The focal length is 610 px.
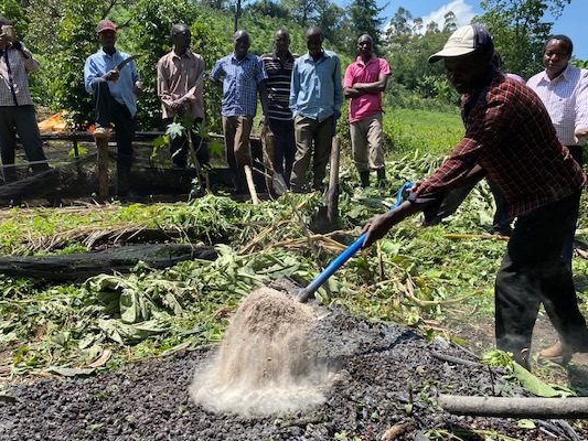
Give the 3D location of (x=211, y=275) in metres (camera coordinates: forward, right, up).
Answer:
(4.25, -0.58, -0.38)

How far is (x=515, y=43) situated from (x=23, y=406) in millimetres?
22767

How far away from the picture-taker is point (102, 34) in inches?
252

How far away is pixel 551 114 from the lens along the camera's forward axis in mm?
4687

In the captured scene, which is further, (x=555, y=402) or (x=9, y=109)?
(x=9, y=109)

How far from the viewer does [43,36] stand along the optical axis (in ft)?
56.1

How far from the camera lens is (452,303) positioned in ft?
13.9

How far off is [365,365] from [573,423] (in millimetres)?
957

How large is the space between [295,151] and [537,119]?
178 inches

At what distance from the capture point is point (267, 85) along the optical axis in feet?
22.5

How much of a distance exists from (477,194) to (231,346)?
4439 millimetres

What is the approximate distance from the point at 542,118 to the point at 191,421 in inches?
81.2

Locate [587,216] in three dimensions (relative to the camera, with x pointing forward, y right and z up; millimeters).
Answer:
(6309, 3052, 40)

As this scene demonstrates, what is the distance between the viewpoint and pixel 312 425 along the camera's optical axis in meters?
2.53

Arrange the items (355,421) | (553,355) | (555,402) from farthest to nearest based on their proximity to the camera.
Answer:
(553,355), (355,421), (555,402)

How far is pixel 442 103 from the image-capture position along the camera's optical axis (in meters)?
31.4

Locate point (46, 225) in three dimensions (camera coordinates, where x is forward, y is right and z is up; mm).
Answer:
(5217, -2113, -43)

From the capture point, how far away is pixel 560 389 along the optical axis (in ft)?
9.78

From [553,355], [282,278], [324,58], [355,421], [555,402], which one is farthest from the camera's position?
[324,58]

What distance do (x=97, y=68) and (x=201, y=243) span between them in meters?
2.65

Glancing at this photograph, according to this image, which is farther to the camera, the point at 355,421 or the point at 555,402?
the point at 355,421

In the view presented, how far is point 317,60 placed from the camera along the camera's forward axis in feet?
21.0
